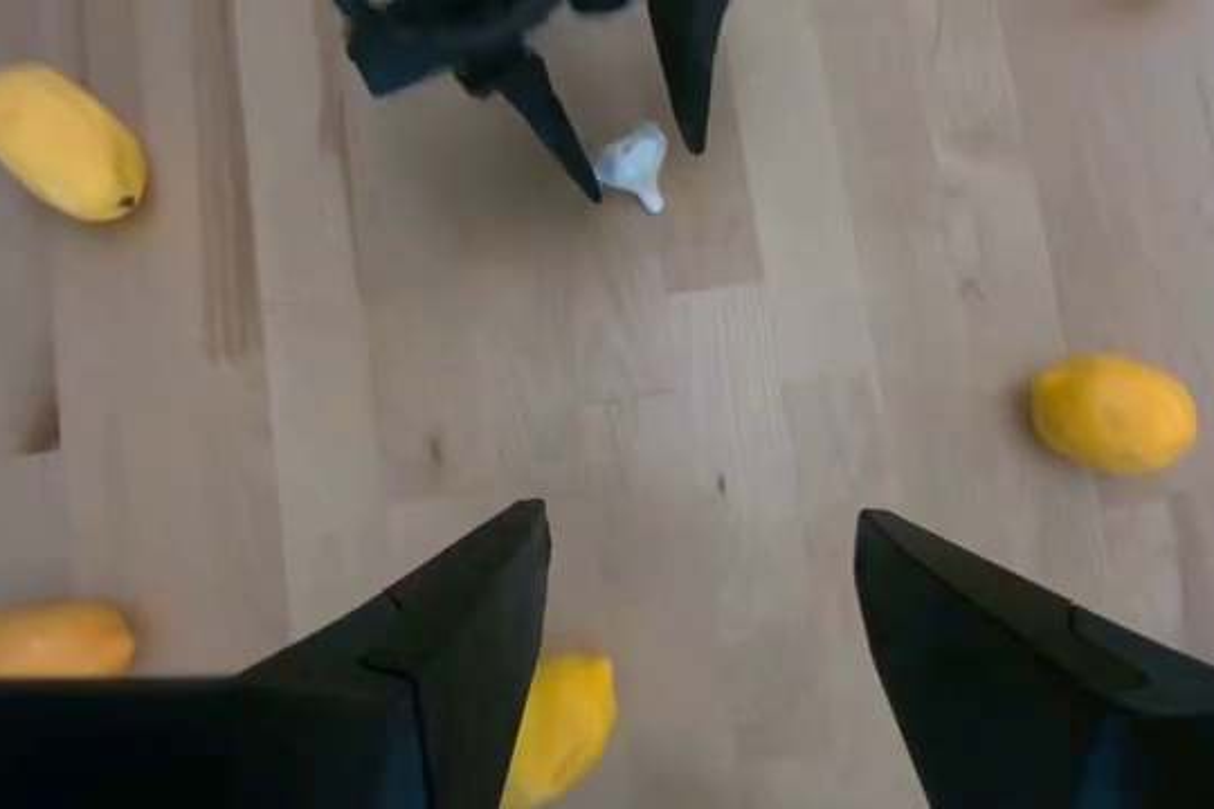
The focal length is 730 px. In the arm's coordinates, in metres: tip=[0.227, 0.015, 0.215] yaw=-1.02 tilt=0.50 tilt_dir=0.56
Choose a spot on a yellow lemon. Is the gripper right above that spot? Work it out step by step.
Yellow lemon: at (1116, 412)
Where the gripper would land: (670, 517)
Gap right in the picture ≈ 0.184 m
Gap up in the picture ≈ 0.043 m
Picture right, in the arm's axes = (cos(yaw), sin(yaw)) = (cos(-1.02), sin(-1.02)) = (0.523, -0.852)
Picture up, in the arm's axes = (-sin(yaw), cos(yaw)) = (0.852, 0.523)
Move = gap right · picture right + gap up · picture up = 0.184 · (0.523, -0.852) + 0.043 · (0.852, 0.523) = (0.133, -0.134) m
New position = tip + move = (0.227, 0.015) + (0.133, -0.134) = (0.360, -0.119) m
Distance to move = √(0.133² + (-0.134)²) = 0.189 m
Lined up (within 0.02 m)? 0.189 ≥ 0.02, so no
